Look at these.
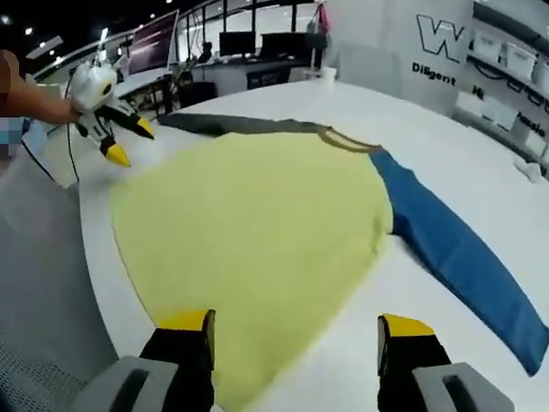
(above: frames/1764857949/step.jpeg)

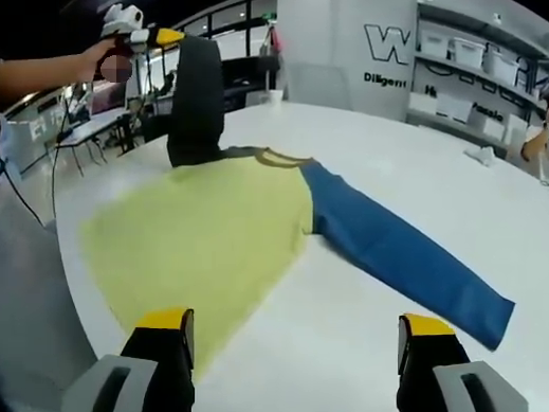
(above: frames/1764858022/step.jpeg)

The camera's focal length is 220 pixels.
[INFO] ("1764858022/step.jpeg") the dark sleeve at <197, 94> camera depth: 34.8 cm
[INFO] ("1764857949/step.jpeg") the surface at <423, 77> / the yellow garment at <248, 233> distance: 266.1 cm
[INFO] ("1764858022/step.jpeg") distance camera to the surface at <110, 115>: 62.1 cm
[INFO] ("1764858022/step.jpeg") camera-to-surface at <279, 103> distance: 103.8 cm
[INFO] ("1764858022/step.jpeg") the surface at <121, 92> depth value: 60.9 cm
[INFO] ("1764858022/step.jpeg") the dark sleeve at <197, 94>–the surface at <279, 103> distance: 77.5 cm
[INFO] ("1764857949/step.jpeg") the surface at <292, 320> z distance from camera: 16.4 cm
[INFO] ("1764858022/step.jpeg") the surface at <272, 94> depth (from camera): 100.7 cm
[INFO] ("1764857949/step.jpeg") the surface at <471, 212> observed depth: 25.5 cm
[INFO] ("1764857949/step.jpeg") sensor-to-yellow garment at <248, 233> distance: 23.7 cm
